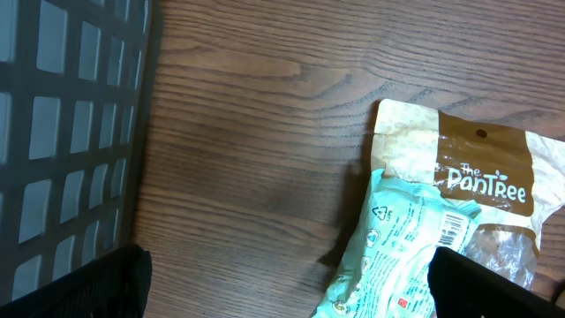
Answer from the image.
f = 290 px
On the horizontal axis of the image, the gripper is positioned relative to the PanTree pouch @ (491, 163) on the left.
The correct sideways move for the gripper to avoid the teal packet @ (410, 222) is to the left.
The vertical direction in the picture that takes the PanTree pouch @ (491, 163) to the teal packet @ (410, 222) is down.
